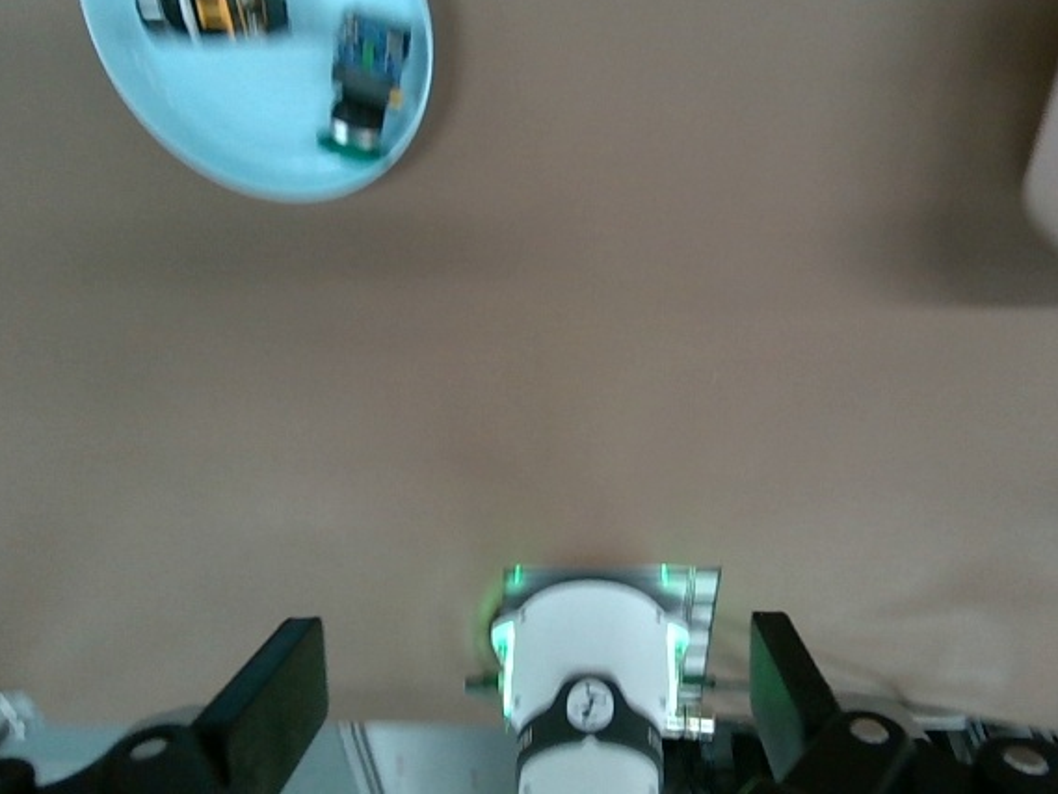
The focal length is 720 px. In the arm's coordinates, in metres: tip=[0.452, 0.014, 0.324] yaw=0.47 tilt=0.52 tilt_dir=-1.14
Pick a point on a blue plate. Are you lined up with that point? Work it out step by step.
Blue plate: pixel (237, 106)
Spot straight below the gripper: (577, 147)
Gap right in the picture ≈ -0.200 m
Gap up in the picture ≈ 0.030 m
Picture right, in the arm's axes = (cos(yaw), sin(yaw)) = (cos(0.47), sin(0.47)) = (0.892, 0.453)
Picture up, in the arm's axes = (-sin(yaw), cos(yaw)) = (-0.453, 0.892)
Move = gap right · picture right + gap up · picture up = -0.200 · (0.892, 0.453) + 0.030 · (-0.453, 0.892) = (-0.192, -0.064) m
New position = tip + move = (0.452, 0.014) + (-0.192, -0.064) = (0.260, -0.050) m
Distance to move = √((-0.192)² + (-0.064)²) = 0.202 m
Lined up (within 0.02 m)? 0.202 ≥ 0.02, so no
